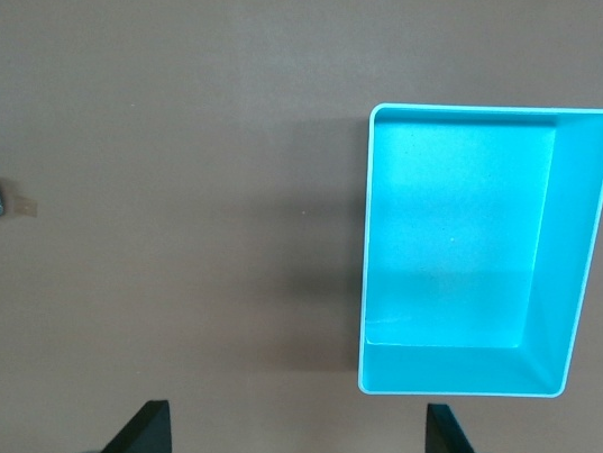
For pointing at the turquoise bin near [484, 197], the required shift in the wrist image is up.
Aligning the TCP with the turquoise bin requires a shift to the right.
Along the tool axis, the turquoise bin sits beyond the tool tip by 38.6 cm.
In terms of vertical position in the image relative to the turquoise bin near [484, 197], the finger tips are further down.
